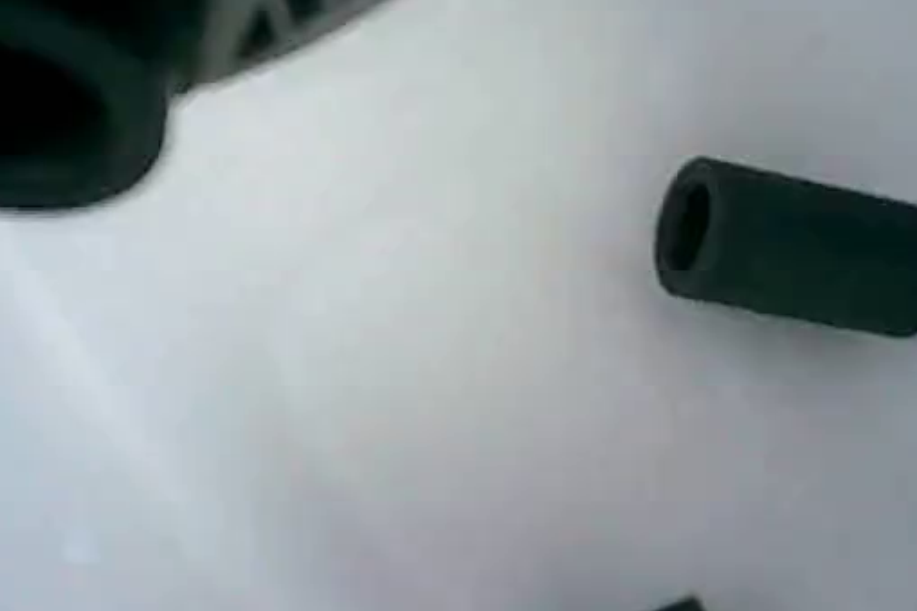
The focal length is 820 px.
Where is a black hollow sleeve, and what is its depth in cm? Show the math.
Pixel: (764, 242)
Edges: (792, 315), (818, 184)
Size in the image = √((818 − 792)² + (315 − 184)²) = 134 px
Real size ≈ 1.8 cm
Depth = focal length × real size ÷ size in the image = 820 × 1.8 ÷ 134 = 11.0 cm
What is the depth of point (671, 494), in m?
0.117
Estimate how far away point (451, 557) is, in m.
0.106
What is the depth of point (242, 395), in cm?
10.2
